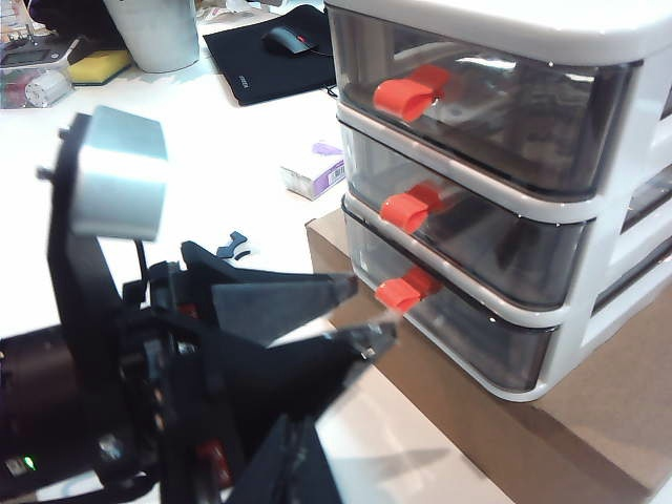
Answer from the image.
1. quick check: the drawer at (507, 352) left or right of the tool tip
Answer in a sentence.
The side of the gripper that the drawer at (507, 352) is on is the right.
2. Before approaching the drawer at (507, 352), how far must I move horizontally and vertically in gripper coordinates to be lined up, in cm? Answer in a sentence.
Move the gripper 7.7 cm to the right and 6.0 cm down.
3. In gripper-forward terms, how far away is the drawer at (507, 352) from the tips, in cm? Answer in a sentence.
Along where the gripper points, the separation between its tips and the drawer at (507, 352) is 8.9 cm.
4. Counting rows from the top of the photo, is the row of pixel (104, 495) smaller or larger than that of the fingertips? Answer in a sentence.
The row number is larger for pixel (104, 495).
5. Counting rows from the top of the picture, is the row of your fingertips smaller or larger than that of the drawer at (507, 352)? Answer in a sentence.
The row number is larger for the fingertips.
